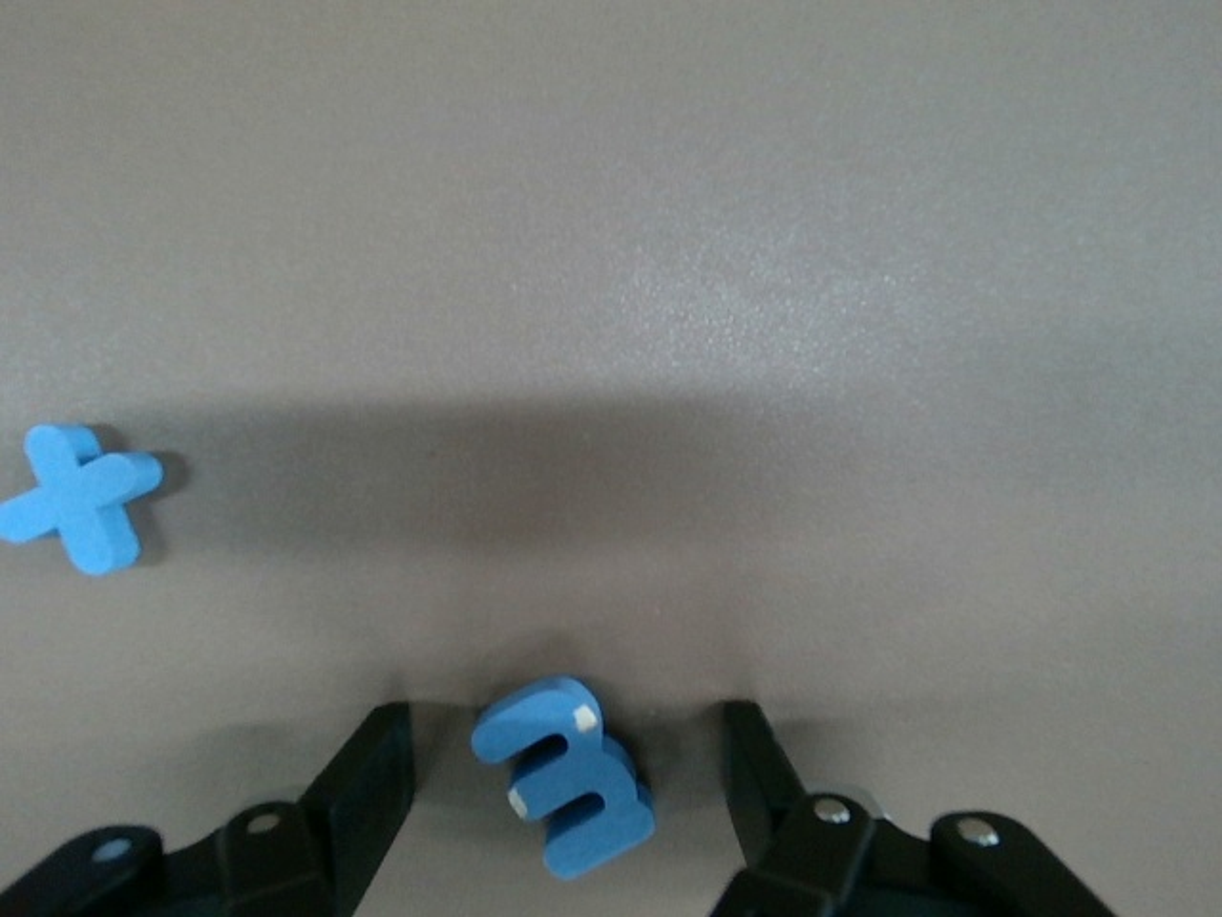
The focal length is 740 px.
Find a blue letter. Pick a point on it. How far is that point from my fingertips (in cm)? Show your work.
Where the fingertips would meet: at (566, 730), depth ≈ 16.4 cm
Blue letter: at (568, 774), depth ≈ 14.3 cm
Ahead = object depth - fingertip depth = 14.3 - 16.4 = -2.1 cm
Right of the fingertips ≈ 0.2 cm
Down from the fingertips ≈ 0.1 cm
Distance = sqrt(ahead^2 + right^2 + down^2) = sqrt((-2.1)^2 + 0.2^2 + 0.1^2) = 2.1 cm
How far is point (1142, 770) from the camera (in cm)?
14.7
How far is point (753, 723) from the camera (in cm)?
14.1
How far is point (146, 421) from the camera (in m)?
0.143
